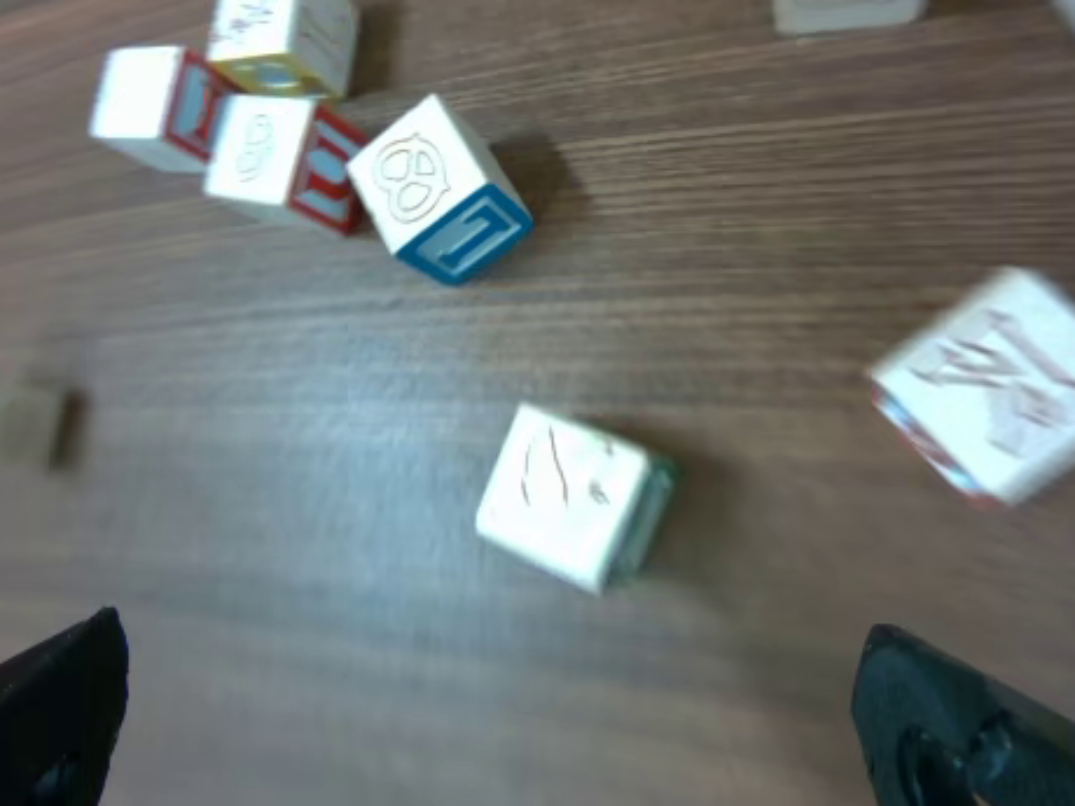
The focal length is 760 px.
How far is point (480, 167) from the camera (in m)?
0.174
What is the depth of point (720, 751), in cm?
16.3
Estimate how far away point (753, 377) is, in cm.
17.2
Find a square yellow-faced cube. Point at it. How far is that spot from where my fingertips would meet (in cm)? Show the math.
Where the fingertips would meet: at (488, 662), depth ≈ 9.5 cm
Square yellow-faced cube: at (281, 43), depth ≈ 20.7 cm
Forward = object depth - fingertip depth = 20.7 - 9.5 = 11.2 cm
Right of the fingertips ≈ -5.7 cm
Down from the fingertips ≈ -12.8 cm
Total distance = √(forward² + right² + down²) = √(11.2² + (-5.7)² + (-12.8)²) = 17.9 cm
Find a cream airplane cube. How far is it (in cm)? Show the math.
Pixel: (442, 202)
Edge pixels: (389, 132), (487, 263)
Apparent size = √((487 - 389)² + (263 - 132)²) = 164 px
True size ≈ 4.1 cm
Distance from the camera = focal length · true size / apparent size = 760 · 4.1 / 164 = 19.0 cm
